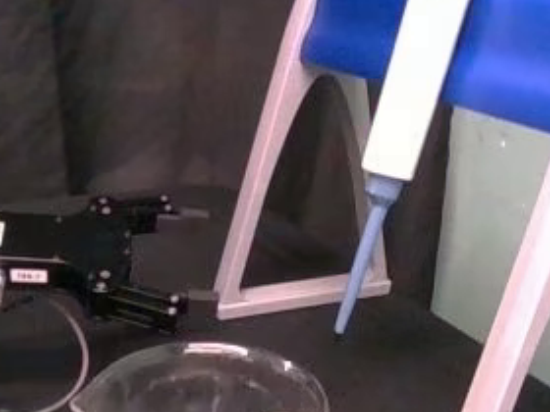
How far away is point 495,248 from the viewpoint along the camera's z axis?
99.9 cm

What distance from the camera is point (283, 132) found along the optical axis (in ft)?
1.965

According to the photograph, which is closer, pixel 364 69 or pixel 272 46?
pixel 364 69

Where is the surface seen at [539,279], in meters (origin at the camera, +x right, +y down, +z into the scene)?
(0.120, 0.034, 0.361)

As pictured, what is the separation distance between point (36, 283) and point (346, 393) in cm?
23.0

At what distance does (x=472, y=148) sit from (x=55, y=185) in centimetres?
51.4

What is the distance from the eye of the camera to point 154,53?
0.908 metres

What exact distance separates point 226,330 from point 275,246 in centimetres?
18.7

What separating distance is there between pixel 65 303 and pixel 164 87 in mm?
387

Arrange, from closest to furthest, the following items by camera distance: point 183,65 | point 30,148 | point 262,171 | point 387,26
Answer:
point 387,26, point 262,171, point 30,148, point 183,65

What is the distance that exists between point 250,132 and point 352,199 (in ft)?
0.562

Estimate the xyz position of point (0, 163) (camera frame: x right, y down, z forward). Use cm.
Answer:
(-30.8, -4.7, 85.5)

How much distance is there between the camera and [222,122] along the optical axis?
97.1 centimetres

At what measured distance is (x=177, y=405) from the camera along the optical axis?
333mm

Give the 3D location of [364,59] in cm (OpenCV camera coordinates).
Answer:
(5.7, -9.4, 51.5)

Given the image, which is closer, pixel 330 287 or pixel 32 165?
pixel 330 287

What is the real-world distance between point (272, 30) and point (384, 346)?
18.91 inches

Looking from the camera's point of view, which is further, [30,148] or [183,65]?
[183,65]

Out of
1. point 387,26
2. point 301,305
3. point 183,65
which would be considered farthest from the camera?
point 183,65

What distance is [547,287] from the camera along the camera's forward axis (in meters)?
0.361

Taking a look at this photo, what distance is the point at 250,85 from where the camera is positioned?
0.966 metres

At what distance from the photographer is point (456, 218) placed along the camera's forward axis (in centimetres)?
104.7

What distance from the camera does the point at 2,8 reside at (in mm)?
800
